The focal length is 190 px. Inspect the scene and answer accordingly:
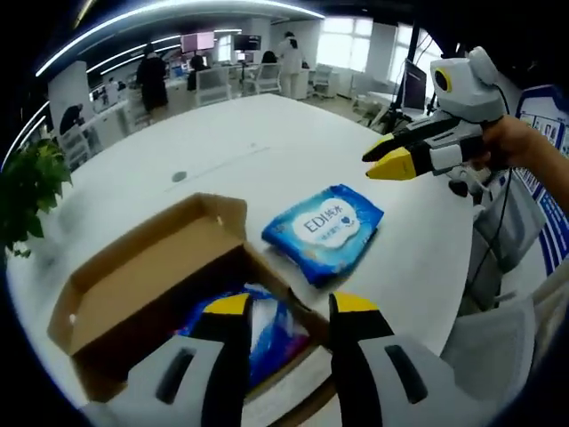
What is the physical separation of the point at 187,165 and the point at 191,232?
0.24 metres

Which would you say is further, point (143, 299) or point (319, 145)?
point (319, 145)

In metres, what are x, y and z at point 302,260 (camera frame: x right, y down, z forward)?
(0.013, 0.056, 0.213)

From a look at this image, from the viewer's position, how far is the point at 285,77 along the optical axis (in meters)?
2.75

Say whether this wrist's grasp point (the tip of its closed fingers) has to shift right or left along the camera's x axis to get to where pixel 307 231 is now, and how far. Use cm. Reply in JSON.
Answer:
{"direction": "right", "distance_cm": 2.3}

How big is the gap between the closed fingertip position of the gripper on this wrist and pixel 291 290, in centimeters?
2.9

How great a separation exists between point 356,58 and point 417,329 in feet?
17.22

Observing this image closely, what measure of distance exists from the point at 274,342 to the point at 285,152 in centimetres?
41.9

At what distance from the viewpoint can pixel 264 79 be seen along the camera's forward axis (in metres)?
2.52

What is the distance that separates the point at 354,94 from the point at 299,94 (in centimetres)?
162.4

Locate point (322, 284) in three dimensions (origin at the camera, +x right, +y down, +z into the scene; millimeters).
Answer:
(40, 94, 231)

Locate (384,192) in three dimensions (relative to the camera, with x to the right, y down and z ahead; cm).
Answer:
(20.8, -4.3, 38.4)

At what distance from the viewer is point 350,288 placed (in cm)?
23.4

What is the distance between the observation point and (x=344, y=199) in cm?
30.4

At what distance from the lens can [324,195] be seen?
306mm

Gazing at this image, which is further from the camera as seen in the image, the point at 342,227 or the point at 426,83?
the point at 426,83

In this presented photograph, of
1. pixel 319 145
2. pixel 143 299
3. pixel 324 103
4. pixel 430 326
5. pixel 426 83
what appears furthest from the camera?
pixel 324 103

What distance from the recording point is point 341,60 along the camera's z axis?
3.54 meters

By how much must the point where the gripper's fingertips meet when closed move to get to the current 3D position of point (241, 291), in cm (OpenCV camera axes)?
(-5.2, 3.6, 6.3)

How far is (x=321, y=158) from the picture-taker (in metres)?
0.45

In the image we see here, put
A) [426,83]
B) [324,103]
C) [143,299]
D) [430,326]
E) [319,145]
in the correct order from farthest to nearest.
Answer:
[324,103]
[426,83]
[319,145]
[430,326]
[143,299]

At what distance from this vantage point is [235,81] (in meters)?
2.81

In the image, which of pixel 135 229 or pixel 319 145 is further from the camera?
pixel 319 145

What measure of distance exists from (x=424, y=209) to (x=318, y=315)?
378 mm

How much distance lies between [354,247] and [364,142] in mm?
447

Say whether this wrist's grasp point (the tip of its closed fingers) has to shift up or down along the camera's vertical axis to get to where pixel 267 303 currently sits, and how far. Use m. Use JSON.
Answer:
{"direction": "down", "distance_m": 0.040}

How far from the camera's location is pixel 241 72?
2.79m
